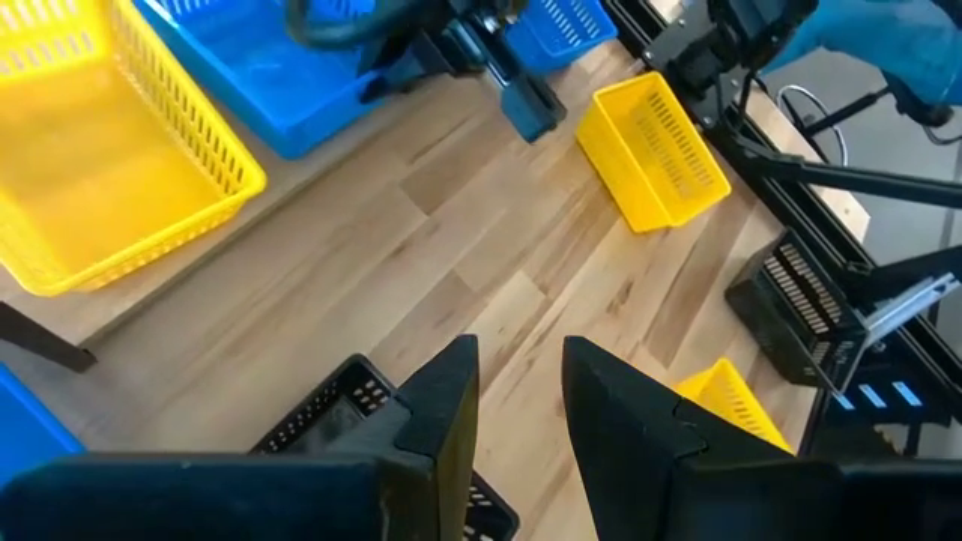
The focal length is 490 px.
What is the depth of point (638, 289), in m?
0.50
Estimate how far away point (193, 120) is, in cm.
28.1
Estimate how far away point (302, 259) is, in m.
0.36
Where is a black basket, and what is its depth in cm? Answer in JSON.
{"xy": [789, 305], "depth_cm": 56.3}
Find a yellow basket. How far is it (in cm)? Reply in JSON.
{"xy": [131, 172], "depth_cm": 29.0}
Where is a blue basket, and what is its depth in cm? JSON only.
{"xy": [289, 87], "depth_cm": 36.5}
